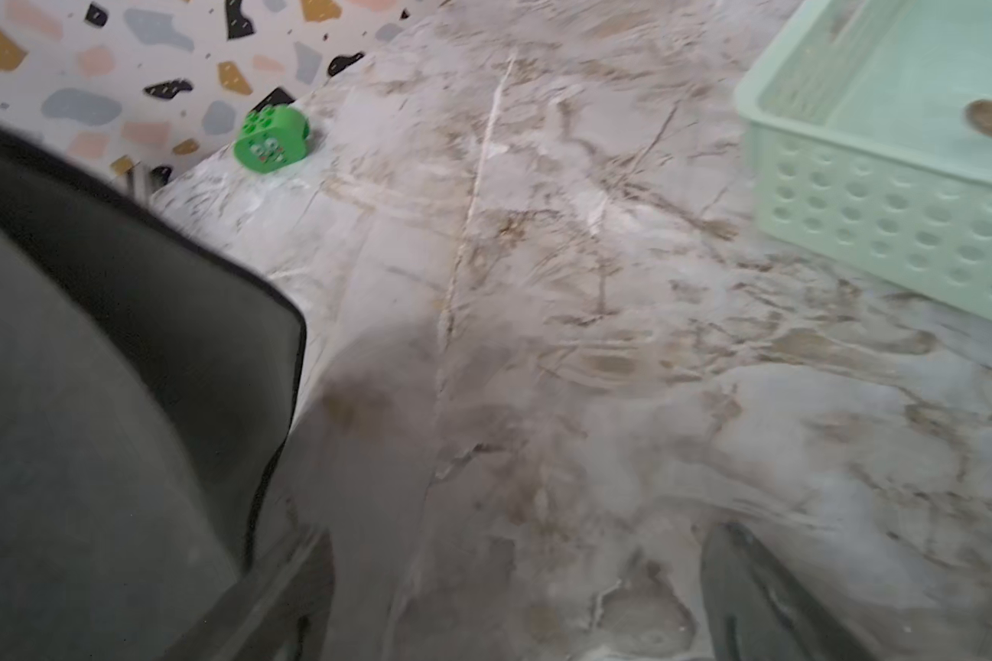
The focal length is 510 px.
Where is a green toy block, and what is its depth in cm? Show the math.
Position in the image: (271, 141)
Edges: (232, 150), (309, 128)
Apparent size = √((309 - 232)² + (150 - 128)²) = 80 px
True size ≈ 6.8 cm
Depth = focal length × true size / apparent size = 510 × 6.8 / 80 = 43.4 cm
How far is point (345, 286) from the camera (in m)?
0.35
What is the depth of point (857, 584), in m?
0.19
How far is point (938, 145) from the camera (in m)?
0.28
